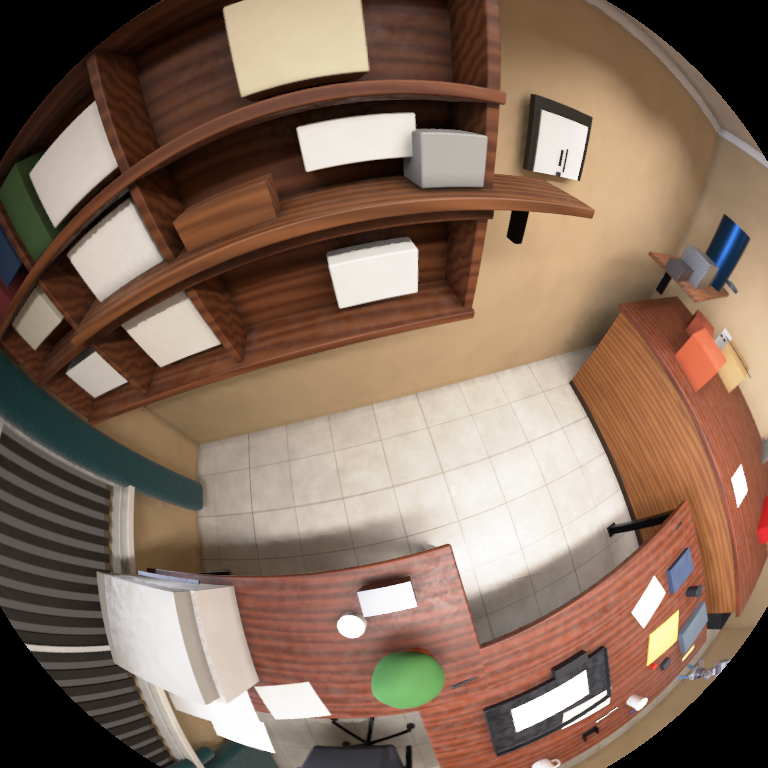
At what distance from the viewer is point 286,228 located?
0.38m

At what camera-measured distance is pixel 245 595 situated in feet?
2.47

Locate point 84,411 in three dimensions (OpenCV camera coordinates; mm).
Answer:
(-1264, 116, 607)

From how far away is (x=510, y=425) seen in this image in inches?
72.81

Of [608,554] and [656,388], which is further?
[608,554]

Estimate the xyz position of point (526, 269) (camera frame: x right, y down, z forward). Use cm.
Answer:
(78.5, -63.0, 123.6)

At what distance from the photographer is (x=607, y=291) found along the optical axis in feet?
4.96

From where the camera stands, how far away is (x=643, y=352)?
1.13 meters

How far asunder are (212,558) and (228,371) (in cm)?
174.8

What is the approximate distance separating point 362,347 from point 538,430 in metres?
1.46

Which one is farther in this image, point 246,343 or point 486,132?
point 246,343

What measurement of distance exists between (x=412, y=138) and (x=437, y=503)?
1.79 metres

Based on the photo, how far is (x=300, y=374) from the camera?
1.54m

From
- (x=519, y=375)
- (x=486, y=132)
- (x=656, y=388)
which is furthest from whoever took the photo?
(x=519, y=375)

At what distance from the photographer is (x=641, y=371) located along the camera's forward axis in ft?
3.84

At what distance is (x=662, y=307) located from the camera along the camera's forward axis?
3.942 ft

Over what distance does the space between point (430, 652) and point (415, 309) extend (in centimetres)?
119.4

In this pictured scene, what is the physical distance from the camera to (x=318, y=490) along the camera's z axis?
1707 millimetres

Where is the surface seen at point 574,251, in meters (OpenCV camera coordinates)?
(1.121, -0.780, 1.157)

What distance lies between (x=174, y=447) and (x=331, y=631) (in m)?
1.75

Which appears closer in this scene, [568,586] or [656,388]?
[656,388]

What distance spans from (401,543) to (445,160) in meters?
1.81

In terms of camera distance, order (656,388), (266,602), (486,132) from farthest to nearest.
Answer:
(656,388)
(266,602)
(486,132)
